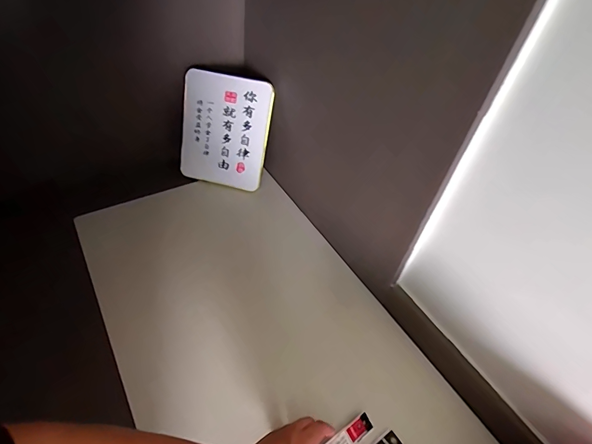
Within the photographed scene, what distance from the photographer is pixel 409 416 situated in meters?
0.567

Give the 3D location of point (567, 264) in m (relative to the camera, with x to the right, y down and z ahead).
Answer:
(0.401, 0.062, 0.584)

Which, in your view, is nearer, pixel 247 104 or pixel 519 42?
pixel 519 42

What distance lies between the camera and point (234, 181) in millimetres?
850

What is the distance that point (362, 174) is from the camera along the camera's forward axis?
88.3cm

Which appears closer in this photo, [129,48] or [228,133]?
[129,48]

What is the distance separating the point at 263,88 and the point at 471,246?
1.590ft

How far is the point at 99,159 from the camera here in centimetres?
96.3

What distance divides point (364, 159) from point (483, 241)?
353 mm

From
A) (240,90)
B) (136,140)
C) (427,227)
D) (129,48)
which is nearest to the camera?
(427,227)

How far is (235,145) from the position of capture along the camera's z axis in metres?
0.815

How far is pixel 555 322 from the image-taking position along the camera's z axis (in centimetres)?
58.7

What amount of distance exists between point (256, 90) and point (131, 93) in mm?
286

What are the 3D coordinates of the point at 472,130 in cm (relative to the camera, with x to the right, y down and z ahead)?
(20.1, -10.6, 44.5)

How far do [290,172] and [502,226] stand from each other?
43.9cm

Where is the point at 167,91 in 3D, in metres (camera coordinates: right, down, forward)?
(-0.305, -0.308, 0.871)

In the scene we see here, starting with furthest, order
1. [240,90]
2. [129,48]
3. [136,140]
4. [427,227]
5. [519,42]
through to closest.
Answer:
[136,140]
[240,90]
[129,48]
[427,227]
[519,42]

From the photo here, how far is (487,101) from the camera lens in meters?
0.421

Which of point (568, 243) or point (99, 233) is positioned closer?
point (568, 243)

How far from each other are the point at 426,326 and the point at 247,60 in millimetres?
628

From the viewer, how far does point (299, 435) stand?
0.461 metres

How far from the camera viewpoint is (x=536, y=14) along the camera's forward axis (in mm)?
361

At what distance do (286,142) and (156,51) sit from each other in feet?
1.038
